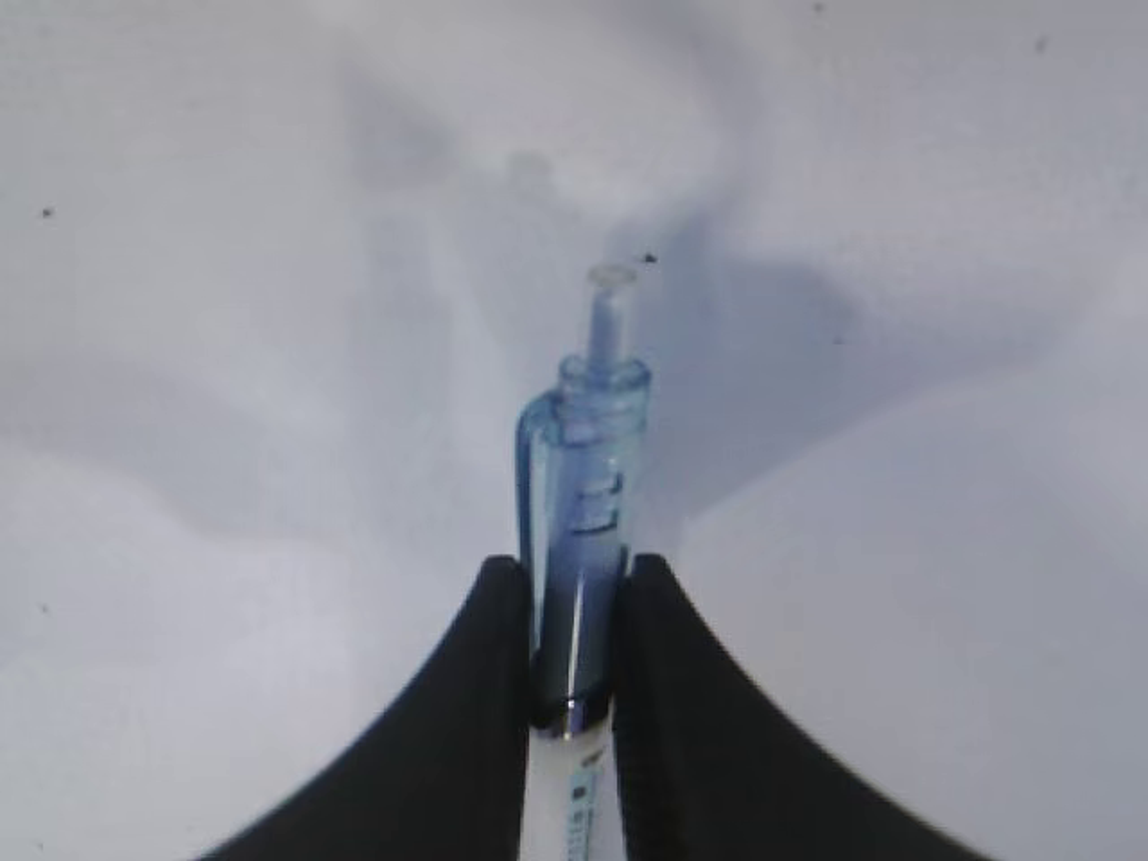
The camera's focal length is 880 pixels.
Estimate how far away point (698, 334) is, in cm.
12.8
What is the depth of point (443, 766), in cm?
7.2
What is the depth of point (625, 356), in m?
0.130
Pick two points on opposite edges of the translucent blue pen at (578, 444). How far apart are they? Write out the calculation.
Physical span ~ 6.3 cm
Edge pixels: (544, 732), (600, 267)
Apparent span = sqrt((600 - 544)**2 + (732 - 267)**2) = 468 px
